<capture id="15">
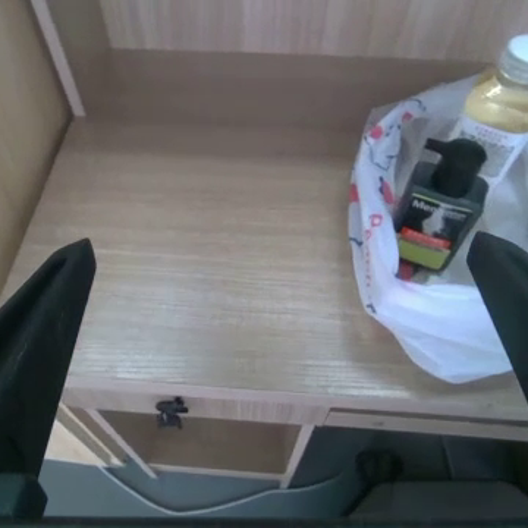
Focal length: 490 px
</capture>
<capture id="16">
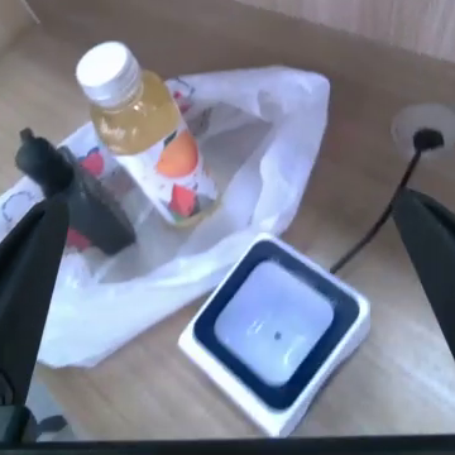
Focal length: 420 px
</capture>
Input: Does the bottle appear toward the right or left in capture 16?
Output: Left.
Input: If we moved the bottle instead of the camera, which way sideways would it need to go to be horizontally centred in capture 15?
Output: Left.
